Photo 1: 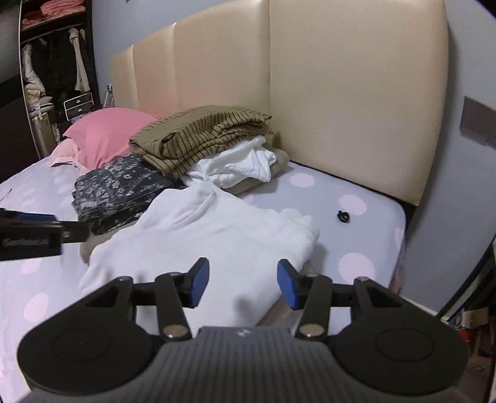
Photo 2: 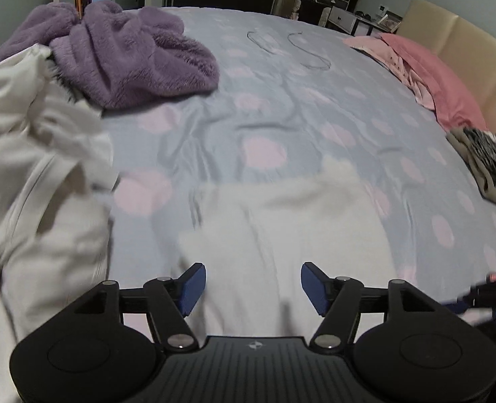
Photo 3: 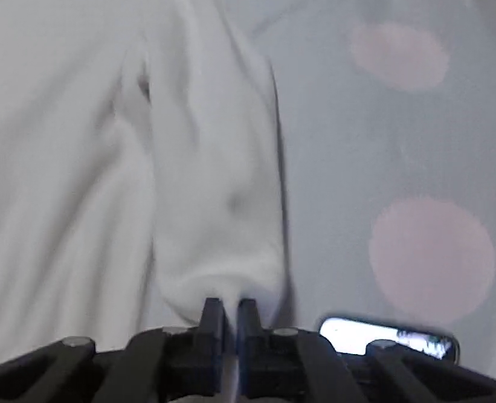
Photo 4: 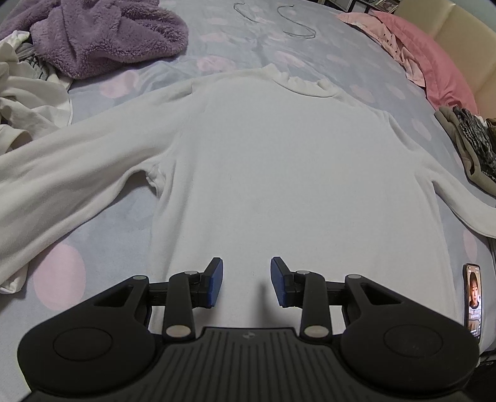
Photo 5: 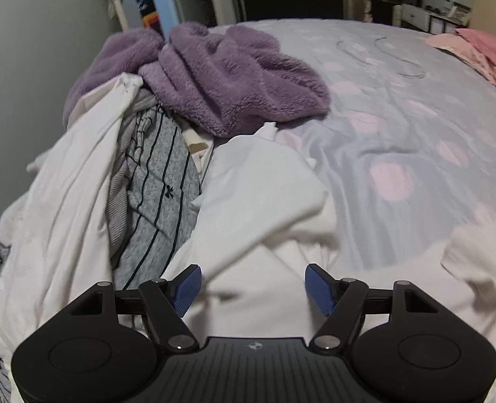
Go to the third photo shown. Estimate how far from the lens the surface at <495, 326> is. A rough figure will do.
21 cm
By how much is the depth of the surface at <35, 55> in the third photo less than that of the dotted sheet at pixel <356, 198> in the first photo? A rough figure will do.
20 cm
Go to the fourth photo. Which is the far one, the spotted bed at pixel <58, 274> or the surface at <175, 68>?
The surface at <175, 68>
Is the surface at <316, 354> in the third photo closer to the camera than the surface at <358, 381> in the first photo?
No
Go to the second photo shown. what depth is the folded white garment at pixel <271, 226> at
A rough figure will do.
29 cm
